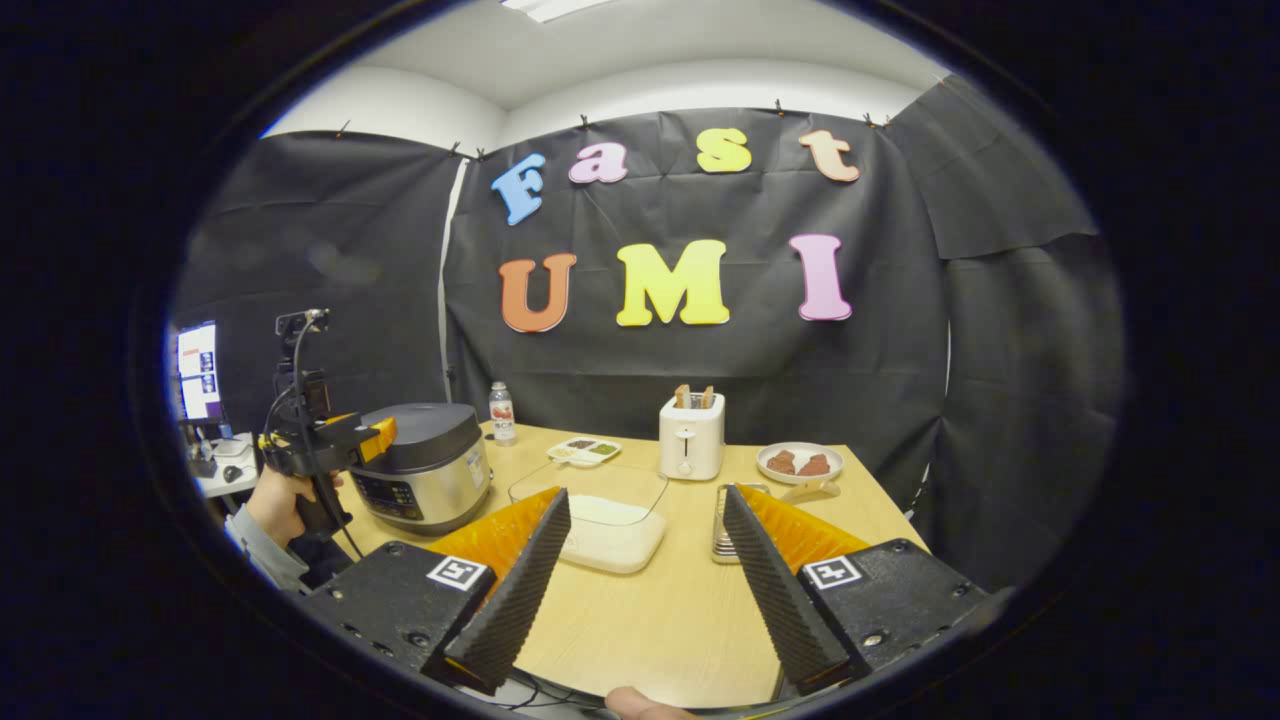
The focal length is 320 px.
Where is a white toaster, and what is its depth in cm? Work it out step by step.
Position in the image: (691, 426)
Endpoints: (659, 436), (723, 436)
Apparent span = 723 - 659 = 64 px
True span ~ 13.3 cm
Distance from the camera = focal length * true span / apparent span = 320 * 13.3 / 64 = 66.5 cm
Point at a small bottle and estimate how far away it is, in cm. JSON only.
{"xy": [500, 398], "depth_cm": 82.6}
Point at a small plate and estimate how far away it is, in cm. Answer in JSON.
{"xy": [802, 448], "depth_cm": 71.6}
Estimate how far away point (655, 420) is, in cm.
100.6
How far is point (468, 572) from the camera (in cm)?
6.1
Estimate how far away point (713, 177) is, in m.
0.90
